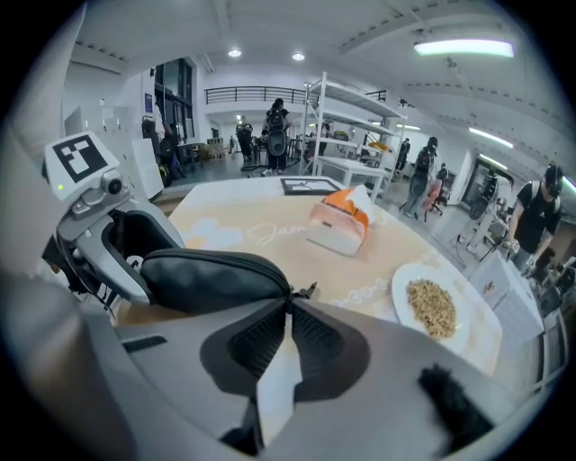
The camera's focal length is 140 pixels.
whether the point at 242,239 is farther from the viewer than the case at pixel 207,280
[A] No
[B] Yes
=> B
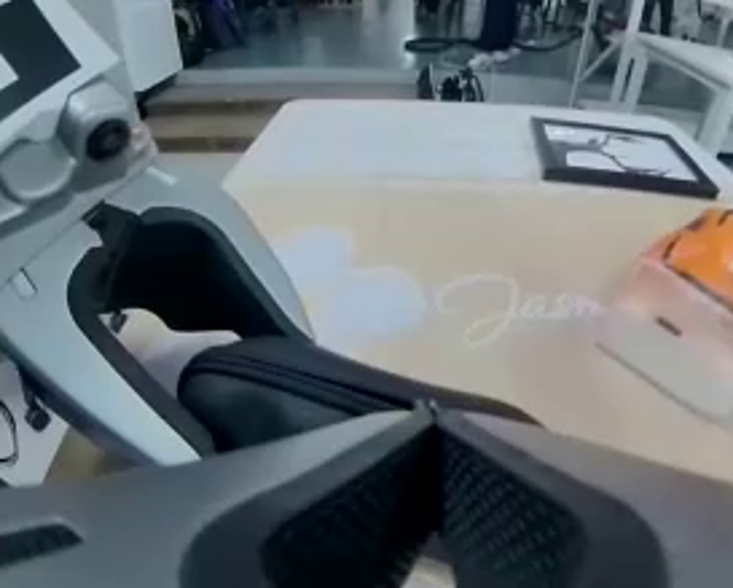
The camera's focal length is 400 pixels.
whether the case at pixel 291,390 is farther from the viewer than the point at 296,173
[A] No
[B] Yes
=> A
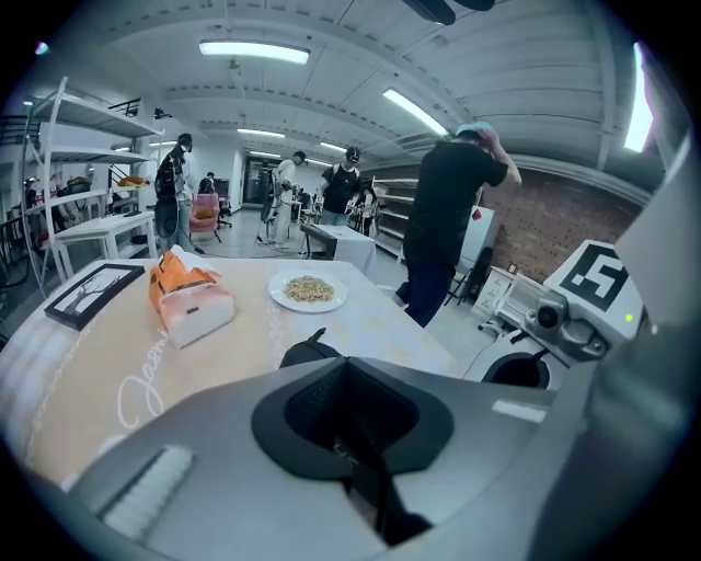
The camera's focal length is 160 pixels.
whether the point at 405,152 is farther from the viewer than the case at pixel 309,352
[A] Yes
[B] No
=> A
